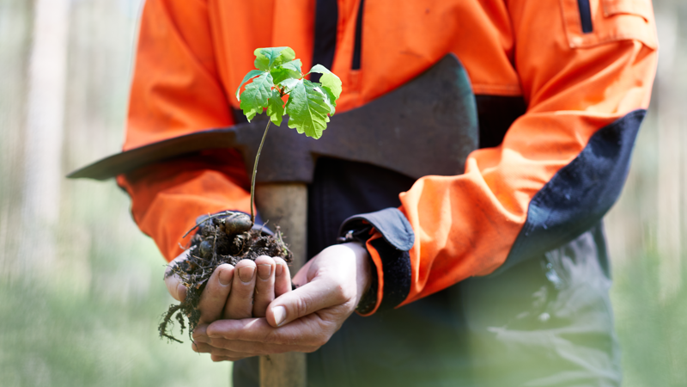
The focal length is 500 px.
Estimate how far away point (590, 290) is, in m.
0.642
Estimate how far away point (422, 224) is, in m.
0.577
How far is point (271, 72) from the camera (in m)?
0.480
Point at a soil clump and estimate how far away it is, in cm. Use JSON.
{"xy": [215, 254], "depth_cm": 53.8}
